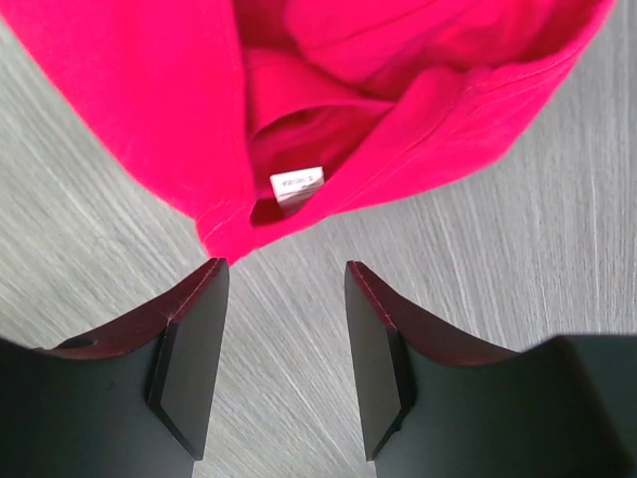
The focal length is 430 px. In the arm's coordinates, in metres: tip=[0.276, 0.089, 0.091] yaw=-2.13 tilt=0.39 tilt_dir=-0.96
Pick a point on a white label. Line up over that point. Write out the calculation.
White label: pixel (296, 185)
Going straight down, the gripper lands at: (265, 189)
Offset right in the picture ≈ 0.015 m
Offset up in the picture ≈ 0.001 m
Picture right, in the arm's axes = (cos(yaw), sin(yaw)) = (cos(-2.13), sin(-2.13)) = (-0.531, -0.848)
Picture up, in the arm's axes = (-sin(yaw), cos(yaw)) = (0.848, -0.531)
Move = offset right * picture right + offset up * picture up = 0.015 * (-0.531, -0.848) + 0.001 * (0.848, -0.531) = (-0.007, -0.013) m
Goal = tip + move = (0.276, 0.089) + (-0.007, -0.013) = (0.269, 0.076) m
Length of the move = sqrt((-0.007)^2 + (-0.013)^2) = 0.015 m
Lined up before moving (within 0.02 m)? 0.015 < 0.02, so yes
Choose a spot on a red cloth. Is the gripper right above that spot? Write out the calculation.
Red cloth: pixel (394, 74)
Going straight down, the gripper lands at: (265, 189)
Offset right in the picture ≈ 0.055 m
Offset up in the picture ≈ 0.053 m
Picture right, in the arm's axes = (cos(yaw), sin(yaw)) = (cos(-2.13), sin(-2.13)) = (-0.531, -0.848)
Picture up, in the arm's axes = (-sin(yaw), cos(yaw)) = (0.848, -0.531)
Move = offset right * picture right + offset up * picture up = 0.055 * (-0.531, -0.848) + 0.053 * (0.848, -0.531) = (0.016, -0.075) m
Goal = tip + move = (0.276, 0.089) + (0.016, -0.075) = (0.292, 0.014) m
Length of the move = sqrt(0.016^2 + (-0.075)^2) = 0.077 m
Lined up (within 0.02 m)? 0.077 >= 0.02, so no
